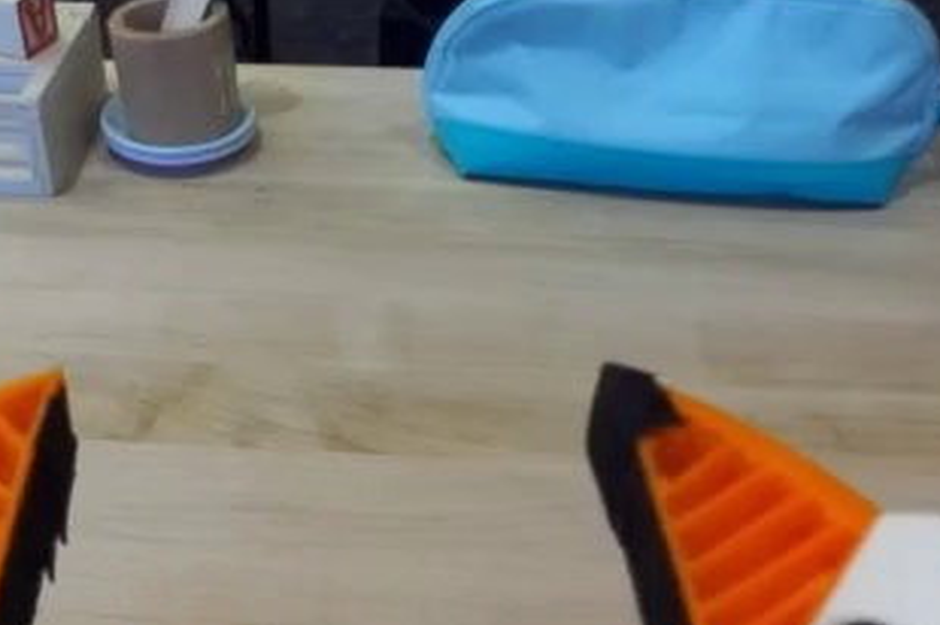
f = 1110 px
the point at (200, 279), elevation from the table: 0.0 inches.
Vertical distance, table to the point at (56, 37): 2.1 inches.
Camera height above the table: 11.2 inches.
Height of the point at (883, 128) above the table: 1.6 inches.
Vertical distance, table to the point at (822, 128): 1.7 inches.
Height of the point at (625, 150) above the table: 1.1 inches.
